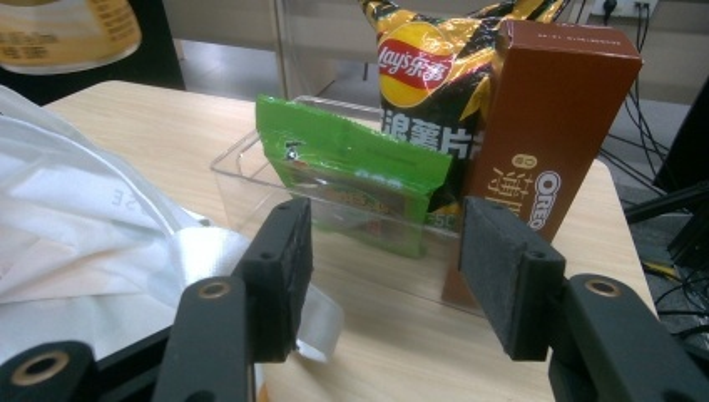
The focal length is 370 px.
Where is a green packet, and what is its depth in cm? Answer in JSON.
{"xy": [340, 163], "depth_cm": 21.3}
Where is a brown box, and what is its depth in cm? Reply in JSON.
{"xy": [564, 66], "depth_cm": 15.5}
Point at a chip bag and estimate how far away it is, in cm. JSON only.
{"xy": [437, 51], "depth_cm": 23.4}
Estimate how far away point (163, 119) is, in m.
0.523
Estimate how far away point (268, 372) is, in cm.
23.9
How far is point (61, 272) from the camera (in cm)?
26.8
